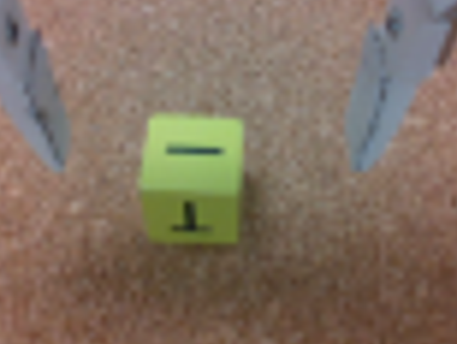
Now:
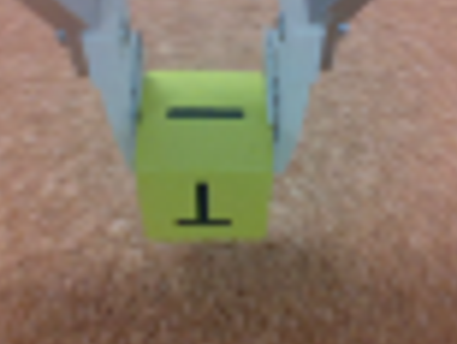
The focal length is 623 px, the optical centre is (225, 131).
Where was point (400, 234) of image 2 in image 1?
[310, 127]
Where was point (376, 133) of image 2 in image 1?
[259, 58]
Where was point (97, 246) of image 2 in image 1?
[65, 230]
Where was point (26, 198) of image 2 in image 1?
out of view
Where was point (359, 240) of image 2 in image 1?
[282, 143]
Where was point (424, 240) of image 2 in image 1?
[329, 125]
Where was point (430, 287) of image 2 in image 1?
[348, 157]
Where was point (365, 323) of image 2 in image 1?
[313, 201]
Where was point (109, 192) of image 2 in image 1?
[53, 183]
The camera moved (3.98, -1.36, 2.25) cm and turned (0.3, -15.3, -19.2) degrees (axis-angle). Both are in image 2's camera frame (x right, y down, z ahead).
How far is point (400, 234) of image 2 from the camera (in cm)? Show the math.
Same point in image 1: (310, 127)
Lens distortion: small
Corrected for the turn = (310, 127) rotated by (-0.3, 15.3, 19.2) degrees = (483, 190)
Disparity in x = 483 - 400 = 83 px
Pixels from centre = 483 - 225 = 258 px
Depth = (focal length * move right - pixels from centre * move ahead) / disparity = (623 * 3.98 - 258 * 2.25) / 83 = (2479.54 - 580.5) / 83 = 1899.04 / 83 = 22.9 cm
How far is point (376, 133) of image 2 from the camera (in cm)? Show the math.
Same point in image 1: (259, 58)
Lens distortion: small
Corrected for the turn = (259, 58) rotated by (-0.3, 15.3, 19.2) degrees = (453, 102)
Disparity in x = 453 - 376 = 77 px
Pixels from centre = 453 - 225 = 228 px
Depth = (focal length * move right - pixels from centre * move ahead) / disparity = (623 * 3.98 - 228 * 2.25) / 77 = (2479.54 - 513) / 77 = 1966.54 / 77 = 25.5 cm
